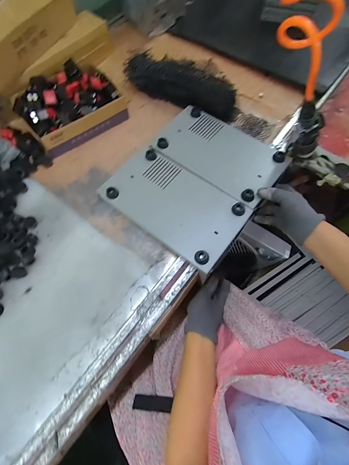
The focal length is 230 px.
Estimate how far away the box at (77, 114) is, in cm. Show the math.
Opposite edges: (29, 126), (111, 81)
Real size ≈ 21.2 cm
Size in the image = √((111 − 29)² + (126 − 81)²) = 94 px
Distance = focal length × real size ÷ size in the image = 230 × 21.2 ÷ 94 = 51.9 cm
